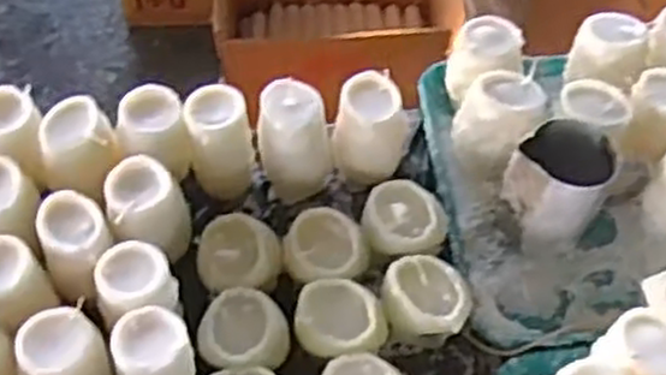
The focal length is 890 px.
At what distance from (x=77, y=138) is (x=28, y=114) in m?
0.072

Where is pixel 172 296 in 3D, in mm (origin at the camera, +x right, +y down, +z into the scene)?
(-135, 91, 746)

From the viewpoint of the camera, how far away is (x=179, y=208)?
31.46 inches

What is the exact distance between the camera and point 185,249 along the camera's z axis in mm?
805

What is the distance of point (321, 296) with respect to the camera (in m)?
0.758

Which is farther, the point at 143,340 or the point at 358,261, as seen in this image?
the point at 358,261

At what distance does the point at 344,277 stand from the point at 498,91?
0.772 feet

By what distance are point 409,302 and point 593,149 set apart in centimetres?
22.4

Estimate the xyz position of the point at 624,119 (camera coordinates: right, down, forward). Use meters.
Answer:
(0.272, -0.064, 0.842)

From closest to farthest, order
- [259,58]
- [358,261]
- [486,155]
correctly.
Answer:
1. [358,261]
2. [486,155]
3. [259,58]

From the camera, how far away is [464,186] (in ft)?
2.936

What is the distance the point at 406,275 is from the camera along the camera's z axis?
777mm

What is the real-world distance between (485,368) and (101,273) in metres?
0.341

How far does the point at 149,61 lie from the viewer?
6.186 ft

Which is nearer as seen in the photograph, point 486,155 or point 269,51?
point 486,155

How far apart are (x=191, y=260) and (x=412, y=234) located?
0.202m

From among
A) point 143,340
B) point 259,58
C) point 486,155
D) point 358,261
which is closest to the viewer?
point 143,340

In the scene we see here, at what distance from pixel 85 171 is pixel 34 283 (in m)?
0.114

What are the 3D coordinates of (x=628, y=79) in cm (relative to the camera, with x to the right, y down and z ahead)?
(28.5, -10.5, 87.0)

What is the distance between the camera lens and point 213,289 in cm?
77.9

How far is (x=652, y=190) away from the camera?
83.9 centimetres

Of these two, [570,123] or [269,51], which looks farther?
[269,51]

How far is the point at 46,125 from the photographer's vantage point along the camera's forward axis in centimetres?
82.0
